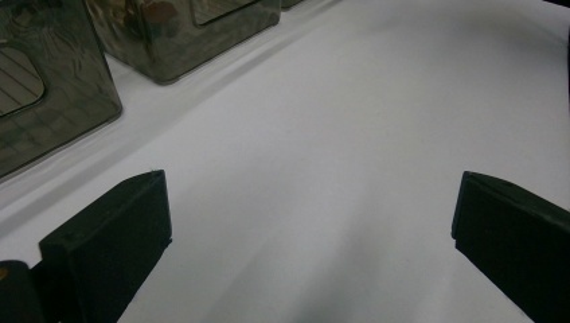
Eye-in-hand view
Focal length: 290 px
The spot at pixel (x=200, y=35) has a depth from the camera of 0.21m.
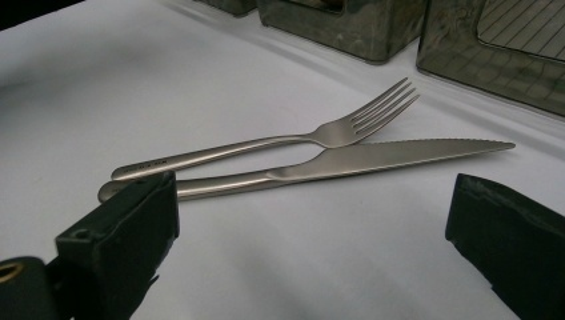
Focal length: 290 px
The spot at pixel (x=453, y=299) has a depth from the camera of 0.11m.
